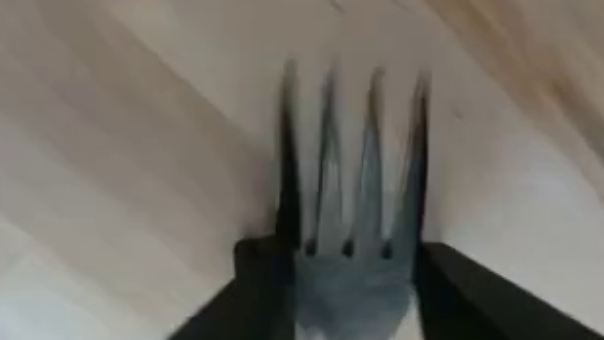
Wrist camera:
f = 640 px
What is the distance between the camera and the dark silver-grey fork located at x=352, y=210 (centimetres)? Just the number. 9
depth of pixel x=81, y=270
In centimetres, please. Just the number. 10
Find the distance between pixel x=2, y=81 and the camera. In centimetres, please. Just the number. 9
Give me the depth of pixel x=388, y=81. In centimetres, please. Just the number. 8
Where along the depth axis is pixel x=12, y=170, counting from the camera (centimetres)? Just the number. 9
